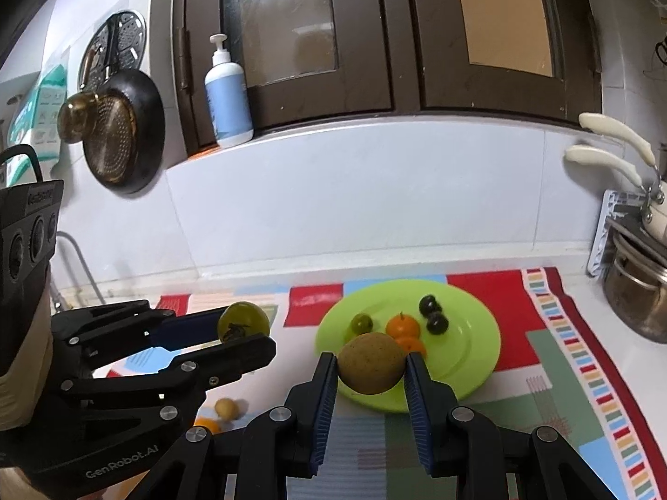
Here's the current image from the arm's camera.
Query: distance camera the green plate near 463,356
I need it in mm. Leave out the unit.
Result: 299
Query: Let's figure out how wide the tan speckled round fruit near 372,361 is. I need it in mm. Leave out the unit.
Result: 27
